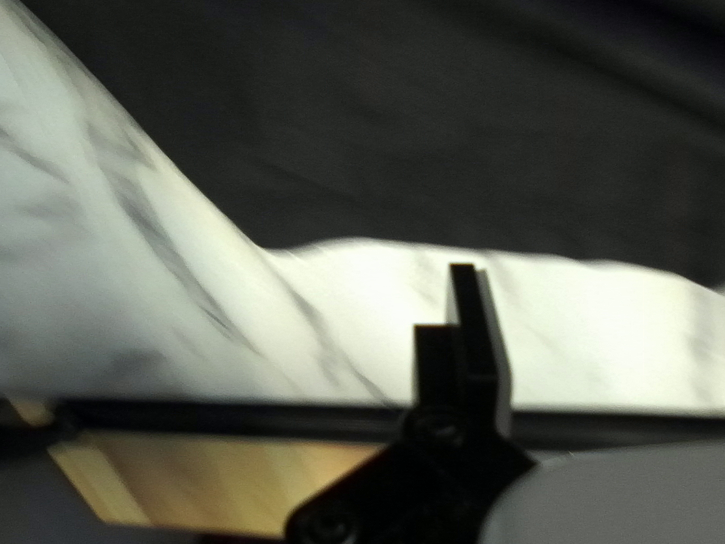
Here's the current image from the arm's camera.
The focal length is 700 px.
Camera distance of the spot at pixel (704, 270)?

30.0 centimeters

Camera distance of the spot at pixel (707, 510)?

7.3 centimeters

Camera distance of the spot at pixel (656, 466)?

7.8 centimeters

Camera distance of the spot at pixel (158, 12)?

28.6 centimeters

